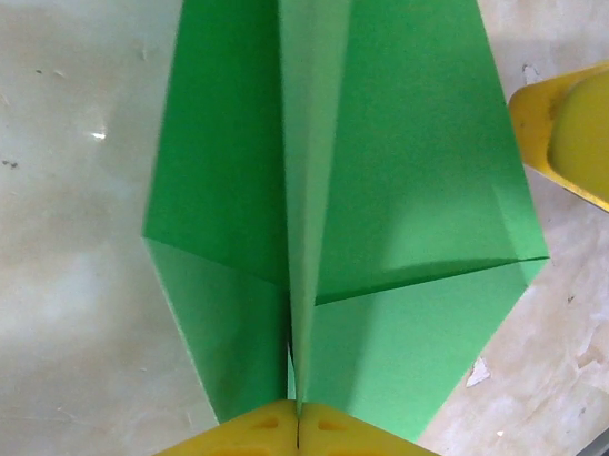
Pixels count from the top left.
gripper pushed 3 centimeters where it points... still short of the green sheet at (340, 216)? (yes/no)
No
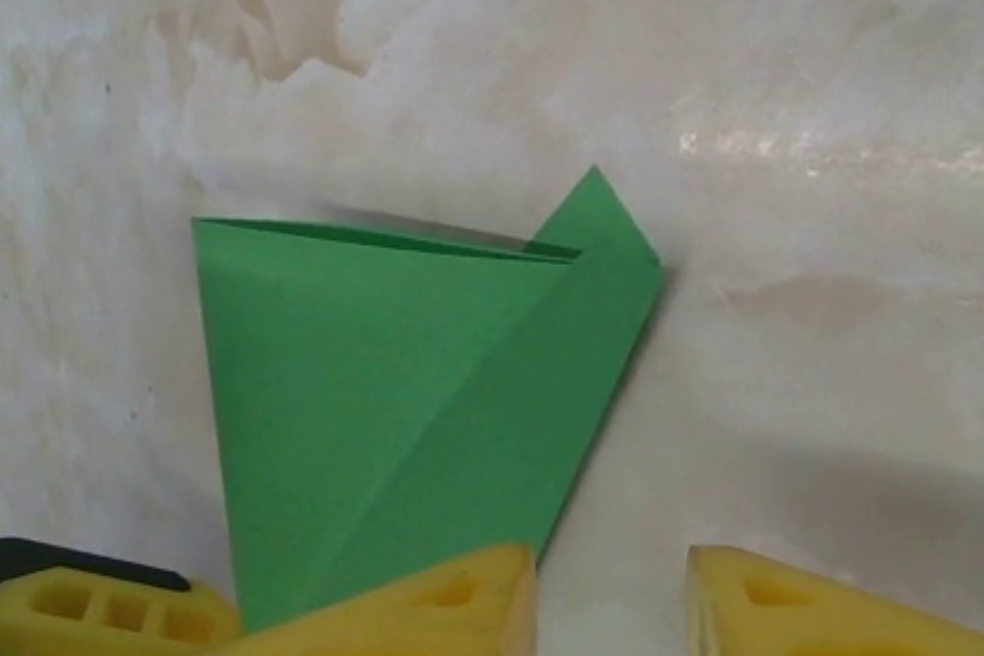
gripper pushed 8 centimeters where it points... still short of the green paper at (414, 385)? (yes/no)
No
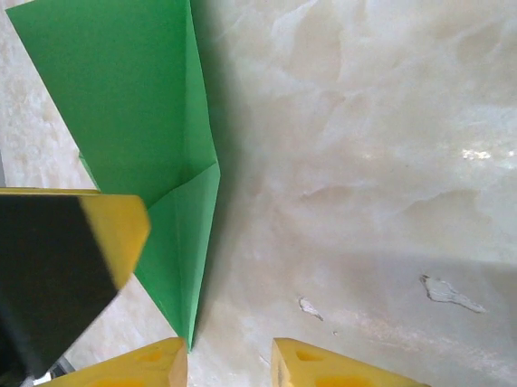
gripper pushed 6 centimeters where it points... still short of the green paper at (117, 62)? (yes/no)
Yes
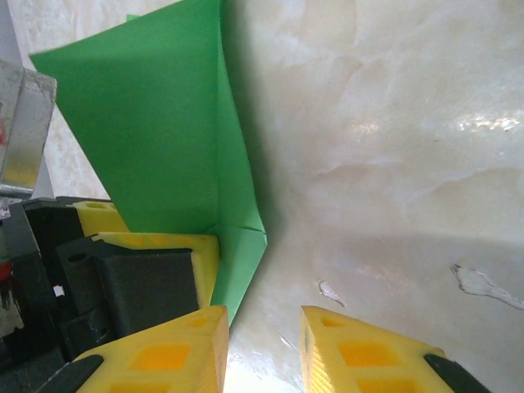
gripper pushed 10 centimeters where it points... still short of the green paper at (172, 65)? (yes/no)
No
